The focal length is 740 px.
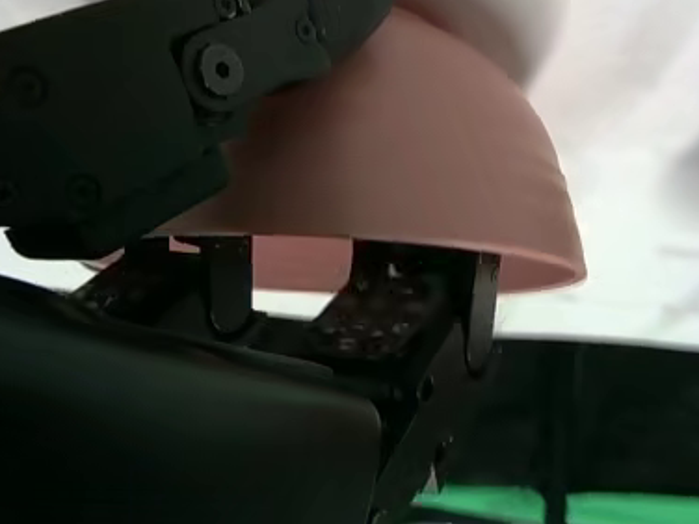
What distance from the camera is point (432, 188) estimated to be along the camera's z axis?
0.401 ft

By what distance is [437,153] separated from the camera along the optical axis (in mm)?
125

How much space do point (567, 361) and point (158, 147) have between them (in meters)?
0.827

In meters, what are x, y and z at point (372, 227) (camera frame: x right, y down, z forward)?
(0.004, -0.006, 0.118)

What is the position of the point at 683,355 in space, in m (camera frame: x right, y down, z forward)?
(0.389, 0.110, 0.840)

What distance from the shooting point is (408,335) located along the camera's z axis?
123mm

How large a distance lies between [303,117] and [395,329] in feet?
0.128

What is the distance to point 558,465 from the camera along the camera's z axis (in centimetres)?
81.5

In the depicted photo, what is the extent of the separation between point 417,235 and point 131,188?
0.048 meters

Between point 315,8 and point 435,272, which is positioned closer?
point 315,8

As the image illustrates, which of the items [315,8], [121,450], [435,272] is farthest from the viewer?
[435,272]

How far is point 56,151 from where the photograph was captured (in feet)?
0.260

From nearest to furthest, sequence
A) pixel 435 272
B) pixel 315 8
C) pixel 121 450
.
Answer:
pixel 121 450, pixel 315 8, pixel 435 272

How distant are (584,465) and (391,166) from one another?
80.8cm

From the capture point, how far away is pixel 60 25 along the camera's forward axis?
7.8 cm

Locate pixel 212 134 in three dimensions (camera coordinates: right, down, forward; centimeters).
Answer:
(-1.8, -1.6, 9.5)

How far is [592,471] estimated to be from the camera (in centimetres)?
83.9

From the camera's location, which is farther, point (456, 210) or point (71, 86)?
point (456, 210)

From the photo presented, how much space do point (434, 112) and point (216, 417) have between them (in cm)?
7.4

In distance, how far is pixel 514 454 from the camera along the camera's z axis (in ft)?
2.792

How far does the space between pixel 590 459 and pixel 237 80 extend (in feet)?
2.757

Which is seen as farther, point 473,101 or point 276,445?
point 473,101

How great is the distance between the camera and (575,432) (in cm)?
85.3
